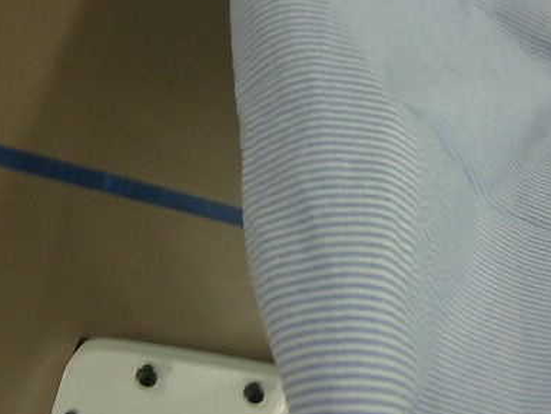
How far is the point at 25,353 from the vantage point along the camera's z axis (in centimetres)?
34.3

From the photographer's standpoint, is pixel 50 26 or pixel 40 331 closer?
pixel 50 26

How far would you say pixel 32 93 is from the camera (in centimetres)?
31.8

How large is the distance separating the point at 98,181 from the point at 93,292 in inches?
2.26

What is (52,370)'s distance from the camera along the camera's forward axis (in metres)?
0.348

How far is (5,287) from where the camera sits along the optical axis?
13.11 inches

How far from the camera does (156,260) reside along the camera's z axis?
0.347 meters

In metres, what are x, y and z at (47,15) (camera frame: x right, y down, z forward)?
(-0.107, -0.090, 0.311)

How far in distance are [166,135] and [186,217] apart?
0.044m

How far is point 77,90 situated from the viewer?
32.2 centimetres

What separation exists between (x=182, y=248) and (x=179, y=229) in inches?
0.40

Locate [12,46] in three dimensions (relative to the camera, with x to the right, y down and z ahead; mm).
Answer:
(-123, -75, 311)

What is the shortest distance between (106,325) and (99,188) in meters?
0.072

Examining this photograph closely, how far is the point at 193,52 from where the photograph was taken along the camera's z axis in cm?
33.0

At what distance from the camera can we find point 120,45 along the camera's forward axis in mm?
322

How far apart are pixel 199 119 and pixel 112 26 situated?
2.43 inches

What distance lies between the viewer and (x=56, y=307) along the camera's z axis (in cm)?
34.1

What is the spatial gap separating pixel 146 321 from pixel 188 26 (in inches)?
6.03

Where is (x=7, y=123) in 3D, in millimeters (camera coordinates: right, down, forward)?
(-127, -40, 318)
